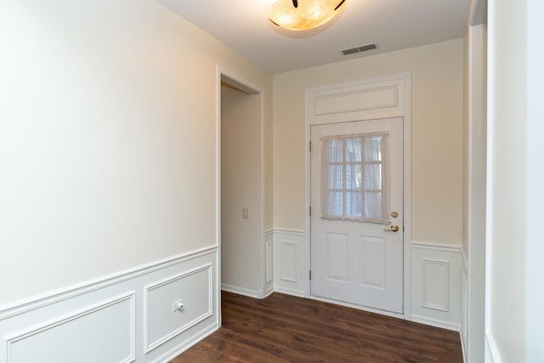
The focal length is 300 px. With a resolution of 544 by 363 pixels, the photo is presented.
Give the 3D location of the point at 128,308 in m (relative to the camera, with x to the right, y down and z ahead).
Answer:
(-0.98, 0.86, 2.04)

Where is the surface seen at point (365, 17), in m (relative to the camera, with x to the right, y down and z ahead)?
(0.75, -1.33, 2.43)

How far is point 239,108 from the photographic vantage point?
12.0 feet

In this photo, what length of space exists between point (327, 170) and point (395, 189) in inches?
29.5

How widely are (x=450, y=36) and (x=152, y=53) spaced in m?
2.61

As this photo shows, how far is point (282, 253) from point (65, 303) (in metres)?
2.46

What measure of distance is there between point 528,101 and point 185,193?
7.38ft

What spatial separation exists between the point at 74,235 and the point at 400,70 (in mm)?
3147

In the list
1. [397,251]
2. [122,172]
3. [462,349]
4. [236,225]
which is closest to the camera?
[122,172]

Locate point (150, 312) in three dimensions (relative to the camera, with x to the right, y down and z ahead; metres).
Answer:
(-0.90, 0.96, 2.20)

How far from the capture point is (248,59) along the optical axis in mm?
3291

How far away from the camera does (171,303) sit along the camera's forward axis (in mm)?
2379

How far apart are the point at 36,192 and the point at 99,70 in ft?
2.69

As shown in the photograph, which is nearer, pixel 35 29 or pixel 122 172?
pixel 35 29

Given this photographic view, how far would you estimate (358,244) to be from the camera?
3273 mm

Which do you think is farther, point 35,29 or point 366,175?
point 366,175

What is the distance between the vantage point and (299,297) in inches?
142

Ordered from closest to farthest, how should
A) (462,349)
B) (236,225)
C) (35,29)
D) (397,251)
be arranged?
1. (35,29)
2. (462,349)
3. (397,251)
4. (236,225)

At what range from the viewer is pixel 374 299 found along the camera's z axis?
320 centimetres

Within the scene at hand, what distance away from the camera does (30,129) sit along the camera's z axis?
154cm

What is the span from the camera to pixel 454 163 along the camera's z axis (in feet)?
9.24

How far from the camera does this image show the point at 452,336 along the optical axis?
270cm

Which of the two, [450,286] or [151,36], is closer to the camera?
[151,36]
